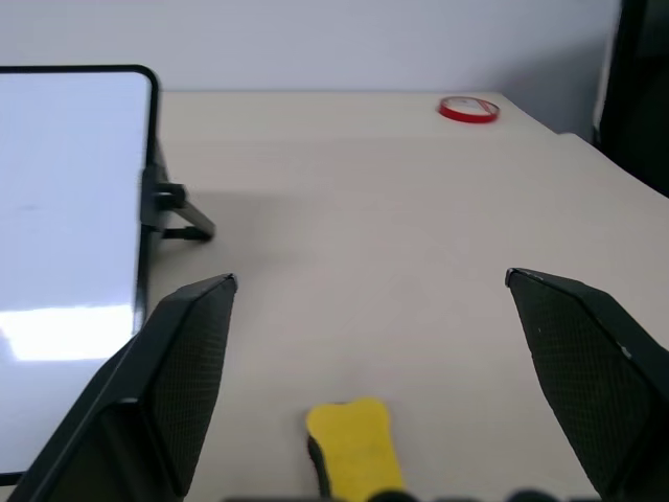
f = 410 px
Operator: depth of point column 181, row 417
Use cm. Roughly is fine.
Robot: 7
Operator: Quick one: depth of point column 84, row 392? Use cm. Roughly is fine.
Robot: 6
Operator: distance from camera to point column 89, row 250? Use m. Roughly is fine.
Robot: 0.23
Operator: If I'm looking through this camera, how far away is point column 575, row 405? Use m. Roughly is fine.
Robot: 0.08
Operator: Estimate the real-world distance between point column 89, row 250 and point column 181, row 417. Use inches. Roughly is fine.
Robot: 8
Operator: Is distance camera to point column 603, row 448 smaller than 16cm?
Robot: yep
